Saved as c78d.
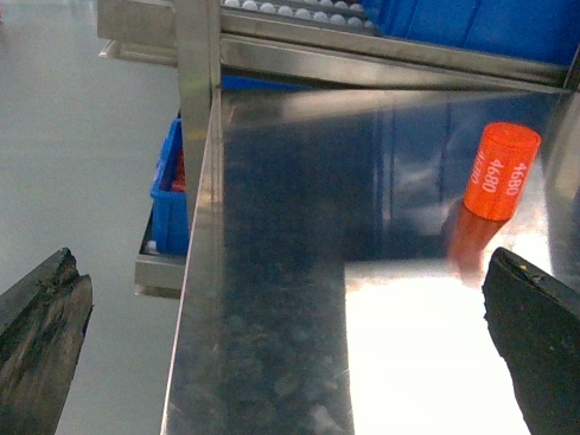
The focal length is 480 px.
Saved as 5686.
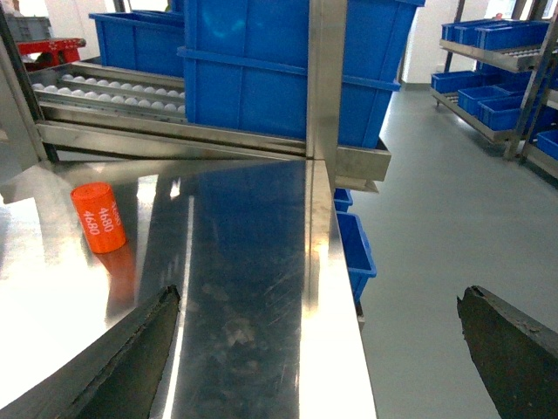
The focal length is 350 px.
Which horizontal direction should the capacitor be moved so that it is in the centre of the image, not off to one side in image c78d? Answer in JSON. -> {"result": "left"}
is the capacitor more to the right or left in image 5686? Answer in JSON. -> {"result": "left"}
